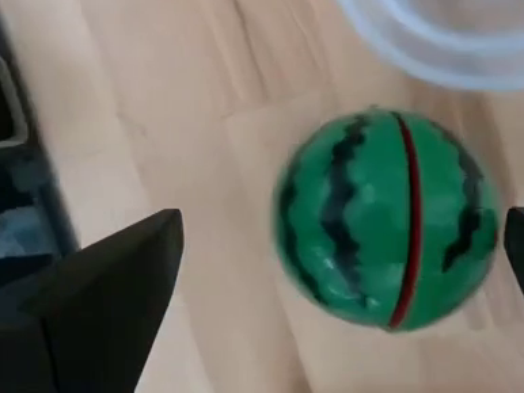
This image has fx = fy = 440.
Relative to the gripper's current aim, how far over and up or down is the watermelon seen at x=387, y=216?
right 9 mm, up 7 mm
